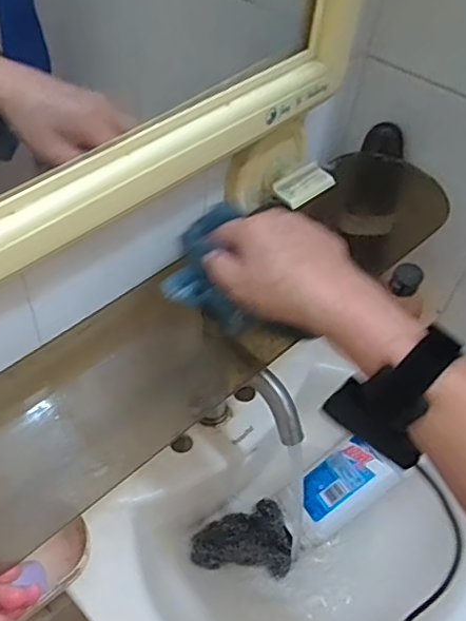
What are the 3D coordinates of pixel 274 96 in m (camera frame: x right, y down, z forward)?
(0.030, -0.167, 0.511)

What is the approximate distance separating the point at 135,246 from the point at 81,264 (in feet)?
0.182

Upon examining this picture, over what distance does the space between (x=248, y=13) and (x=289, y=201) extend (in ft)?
0.877

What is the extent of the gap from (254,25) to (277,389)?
16.25 inches

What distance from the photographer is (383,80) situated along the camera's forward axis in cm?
65.5

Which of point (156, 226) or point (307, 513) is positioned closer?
point (156, 226)

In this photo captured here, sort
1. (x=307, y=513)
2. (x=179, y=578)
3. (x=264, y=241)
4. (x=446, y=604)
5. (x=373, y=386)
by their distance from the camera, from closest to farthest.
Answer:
(x=373, y=386), (x=264, y=241), (x=446, y=604), (x=179, y=578), (x=307, y=513)

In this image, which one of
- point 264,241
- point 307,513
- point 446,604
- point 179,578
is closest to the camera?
point 264,241

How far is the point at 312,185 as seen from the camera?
58.7cm

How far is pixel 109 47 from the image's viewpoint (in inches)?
35.40

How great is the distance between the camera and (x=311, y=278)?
390mm

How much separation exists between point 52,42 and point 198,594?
0.879 meters

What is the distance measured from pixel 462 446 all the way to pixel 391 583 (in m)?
0.419

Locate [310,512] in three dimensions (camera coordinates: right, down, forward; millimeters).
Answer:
(95, 251, 710)

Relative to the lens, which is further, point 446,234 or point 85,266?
point 446,234

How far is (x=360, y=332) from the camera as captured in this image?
1.189 feet

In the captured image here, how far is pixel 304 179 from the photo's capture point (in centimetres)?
58.9

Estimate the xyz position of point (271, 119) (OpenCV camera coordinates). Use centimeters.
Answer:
(2.8, -15.0, 51.4)

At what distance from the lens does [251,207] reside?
60.9cm

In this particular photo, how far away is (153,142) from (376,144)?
29.2 centimetres

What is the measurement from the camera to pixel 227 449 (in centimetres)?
67.0

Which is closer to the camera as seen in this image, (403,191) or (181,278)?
(181,278)

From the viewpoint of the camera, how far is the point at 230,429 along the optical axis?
68.9cm
